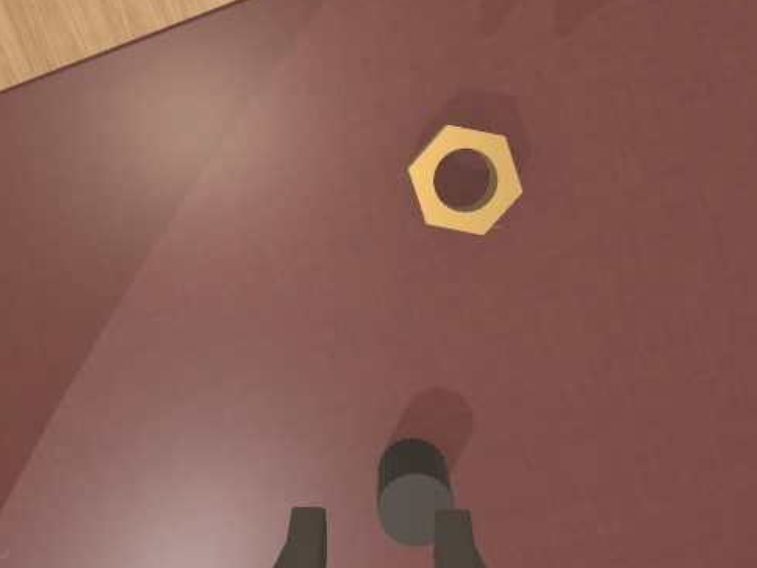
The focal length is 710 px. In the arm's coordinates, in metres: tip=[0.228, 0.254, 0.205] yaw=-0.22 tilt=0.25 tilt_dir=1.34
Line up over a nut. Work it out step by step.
Nut: at (495, 193)
Going straight down, the gripper lands at: (382, 320)
Offset right in the image ≈ 0.036 m
Offset up in the image ≈ 0.046 m
Image right, in the arm's axes = (cos(yaw), sin(yaw)) = (cos(-0.22), sin(-0.22)) = (0.976, -0.218)
Image up, in the arm's axes = (-sin(yaw), cos(yaw)) = (0.218, 0.976)
Move = offset right × image right + offset up × image up = 0.036 × (0.976, -0.218) + 0.046 × (0.218, 0.976) = (0.045, 0.037) m
Goal = tip + move = (0.228, 0.254) + (0.045, 0.037) = (0.273, 0.291) m
Distance to move = √(0.045² + 0.037²) = 0.058 m
Lined up already (within 0.02 m)? 0.058 ≥ 0.02, so no
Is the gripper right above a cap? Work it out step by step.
Cap: at (412, 492)
Going straight down, the gripper lands at: (382, 320)
Offset right in the image ≈ 0.010 m
Offset up in the image ≈ -0.049 m
Image right, in the arm's axes = (cos(yaw), sin(yaw)) = (cos(-0.22), sin(-0.22)) = (0.976, -0.218)
Image up, in the arm's axes = (-sin(yaw), cos(yaw)) = (0.218, 0.976)
Move = offset right × image right + offset up × image up = 0.010 × (0.976, -0.218) + (-0.049) × (0.218, 0.976) = (-0.001, -0.050) m
Goal = tip + move = (0.228, 0.254) + (-0.001, -0.050) = (0.227, 0.204) m
Distance to move = √((-0.001)² + (-0.050)²) = 0.050 m
Lined up (within 0.02 m)? 0.050 ≥ 0.02, so no
